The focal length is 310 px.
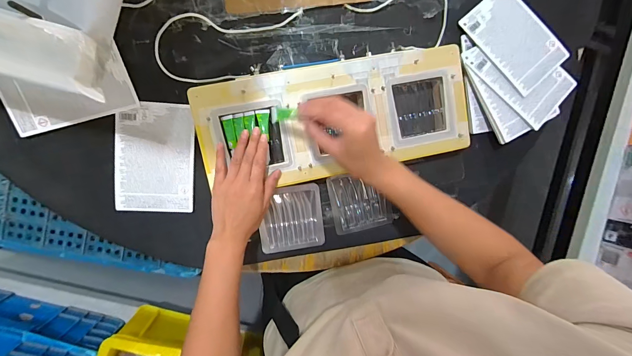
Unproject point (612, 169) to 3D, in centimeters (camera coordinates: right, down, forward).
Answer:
(56.2, -1.6, 58.6)

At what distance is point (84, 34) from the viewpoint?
316mm

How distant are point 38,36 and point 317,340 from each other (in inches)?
16.11

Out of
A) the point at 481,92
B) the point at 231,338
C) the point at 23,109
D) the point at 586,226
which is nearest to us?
the point at 231,338

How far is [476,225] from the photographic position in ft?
1.305

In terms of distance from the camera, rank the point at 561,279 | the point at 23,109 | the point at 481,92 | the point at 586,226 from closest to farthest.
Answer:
the point at 561,279
the point at 23,109
the point at 481,92
the point at 586,226

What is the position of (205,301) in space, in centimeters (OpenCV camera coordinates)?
(-14.4, 16.0, 40.2)

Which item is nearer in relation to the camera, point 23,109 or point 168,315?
point 23,109

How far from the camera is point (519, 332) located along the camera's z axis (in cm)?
23.1

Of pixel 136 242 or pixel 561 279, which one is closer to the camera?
pixel 561 279

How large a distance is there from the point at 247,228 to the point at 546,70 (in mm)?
561

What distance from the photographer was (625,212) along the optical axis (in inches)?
22.24

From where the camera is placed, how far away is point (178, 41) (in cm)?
46.9

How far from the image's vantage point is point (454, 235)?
0.403m

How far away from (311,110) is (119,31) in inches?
12.69

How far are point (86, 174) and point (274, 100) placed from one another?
31.0 centimetres

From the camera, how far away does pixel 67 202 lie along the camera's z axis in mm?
477

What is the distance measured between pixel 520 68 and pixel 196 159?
55.5cm

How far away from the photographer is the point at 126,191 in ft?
1.572

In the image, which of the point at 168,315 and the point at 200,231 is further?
the point at 168,315

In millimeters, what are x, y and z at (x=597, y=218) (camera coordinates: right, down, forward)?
(545, 78, 600)

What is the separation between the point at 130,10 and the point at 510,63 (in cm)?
60.3

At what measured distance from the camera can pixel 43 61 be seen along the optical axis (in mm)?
309
